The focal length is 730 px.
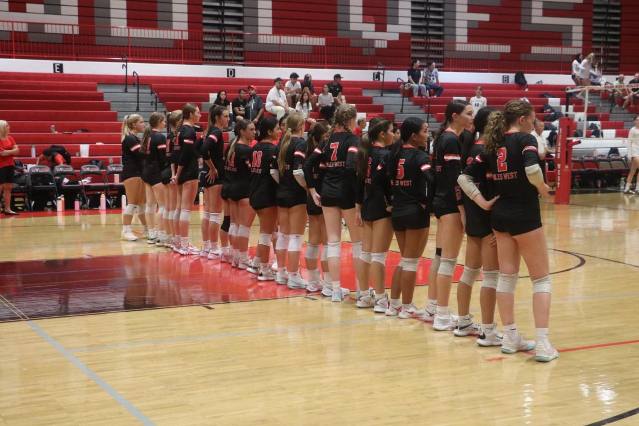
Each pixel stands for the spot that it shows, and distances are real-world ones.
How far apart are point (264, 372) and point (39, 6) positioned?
19460 mm

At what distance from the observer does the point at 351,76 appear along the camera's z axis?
24.3 metres

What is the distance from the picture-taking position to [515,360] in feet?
17.2

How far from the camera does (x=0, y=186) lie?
46.4 feet

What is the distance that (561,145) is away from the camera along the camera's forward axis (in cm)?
1681

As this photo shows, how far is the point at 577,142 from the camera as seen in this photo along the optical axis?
17.5 meters

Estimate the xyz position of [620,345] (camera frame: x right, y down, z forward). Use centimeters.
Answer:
(229, 101, 554)

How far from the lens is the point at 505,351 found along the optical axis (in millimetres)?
5401

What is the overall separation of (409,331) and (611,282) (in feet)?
10.2

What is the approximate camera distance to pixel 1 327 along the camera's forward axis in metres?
6.20

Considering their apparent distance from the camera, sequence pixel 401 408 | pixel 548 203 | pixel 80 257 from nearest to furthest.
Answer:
pixel 401 408 → pixel 80 257 → pixel 548 203

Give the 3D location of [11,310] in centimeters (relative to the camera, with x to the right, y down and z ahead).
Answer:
(-291, 92, 682)

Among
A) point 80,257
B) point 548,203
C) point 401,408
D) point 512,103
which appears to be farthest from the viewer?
point 548,203

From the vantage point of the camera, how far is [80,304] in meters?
7.12

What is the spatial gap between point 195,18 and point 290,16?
329cm

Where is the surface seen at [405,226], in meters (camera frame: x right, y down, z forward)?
(0.74, 0.12, 6.27)

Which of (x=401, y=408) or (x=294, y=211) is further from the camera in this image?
(x=294, y=211)

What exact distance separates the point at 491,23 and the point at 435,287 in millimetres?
23068

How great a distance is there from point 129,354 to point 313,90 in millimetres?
15812

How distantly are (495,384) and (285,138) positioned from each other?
384cm

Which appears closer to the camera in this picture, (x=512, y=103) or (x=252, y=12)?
(x=512, y=103)

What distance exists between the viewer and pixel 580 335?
19.3 ft
